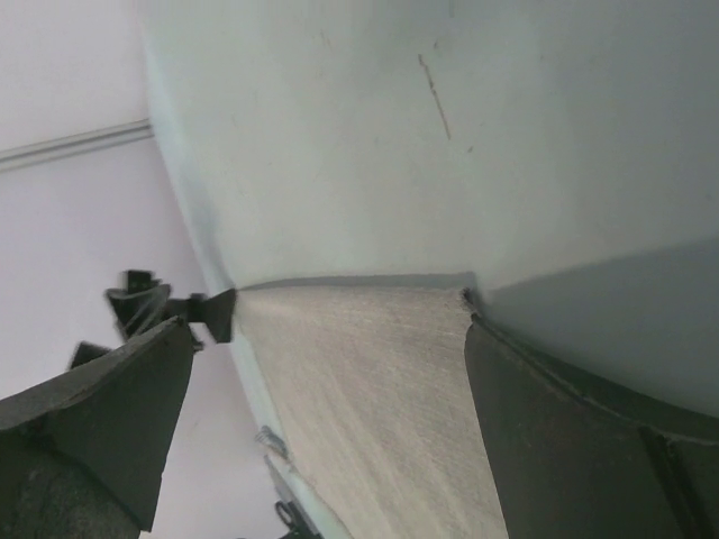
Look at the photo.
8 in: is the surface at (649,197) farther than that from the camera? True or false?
False.

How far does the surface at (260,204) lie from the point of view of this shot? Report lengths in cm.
35.5 cm.

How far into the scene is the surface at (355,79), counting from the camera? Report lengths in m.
0.174 m.

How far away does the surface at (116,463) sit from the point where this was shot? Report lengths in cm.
9.2 cm.

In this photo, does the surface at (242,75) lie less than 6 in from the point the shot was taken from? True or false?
False.

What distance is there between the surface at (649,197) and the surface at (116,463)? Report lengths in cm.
11.4 cm.

